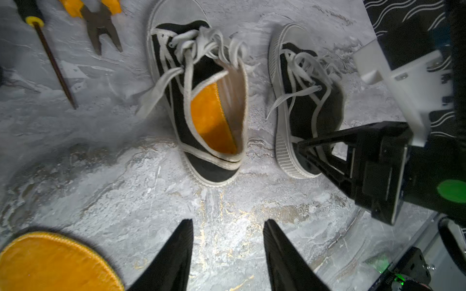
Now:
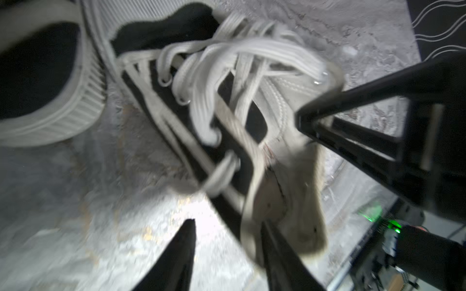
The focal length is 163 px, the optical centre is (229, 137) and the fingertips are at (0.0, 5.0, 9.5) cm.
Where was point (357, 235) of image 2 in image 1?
[367, 282]
